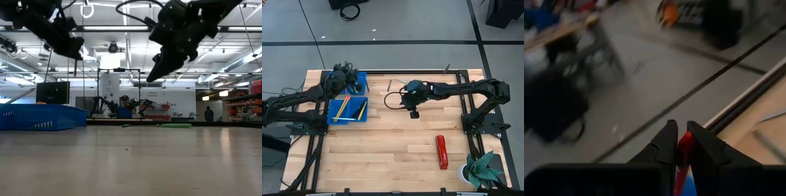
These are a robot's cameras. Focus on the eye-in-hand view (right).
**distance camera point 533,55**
Estimated at 2276 mm.

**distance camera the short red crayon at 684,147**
Estimated at 87 mm.

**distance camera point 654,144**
Estimated at 73 mm.

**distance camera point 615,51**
Estimated at 2617 mm.

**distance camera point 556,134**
Estimated at 1922 mm.

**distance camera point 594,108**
Estimated at 2236 mm.

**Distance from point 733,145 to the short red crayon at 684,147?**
I get 287 mm.

